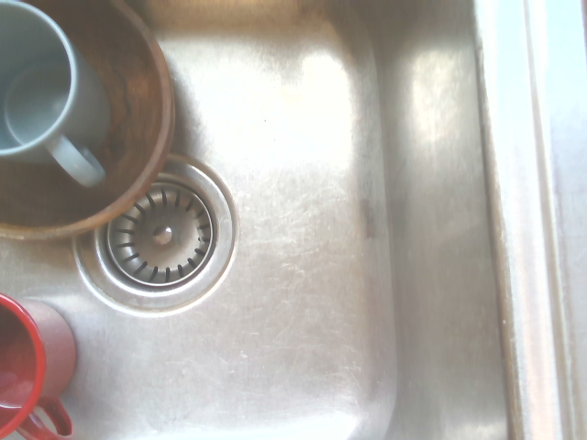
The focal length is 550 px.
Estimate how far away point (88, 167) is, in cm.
32.4
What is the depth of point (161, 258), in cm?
40.1
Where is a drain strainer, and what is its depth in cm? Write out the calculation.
Location: (160, 242)
Edges: (125, 273), (203, 203)
Span in pixels = √((203 - 125)² + (273 - 203)²) = 105 px
Physical span ≈ 7.5 cm
Distance from the camera = focal length × physical span / span in pixels = 550 × 7.5 / 105 = 39.3 cm
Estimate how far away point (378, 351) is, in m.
0.385
